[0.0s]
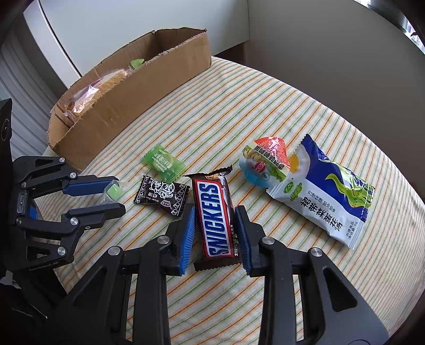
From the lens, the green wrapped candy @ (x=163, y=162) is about 15 cm away.
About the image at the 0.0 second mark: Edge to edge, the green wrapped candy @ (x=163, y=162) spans 2 cm.
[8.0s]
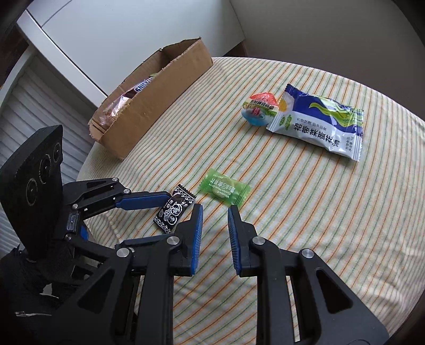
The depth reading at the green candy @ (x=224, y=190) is 15 cm.
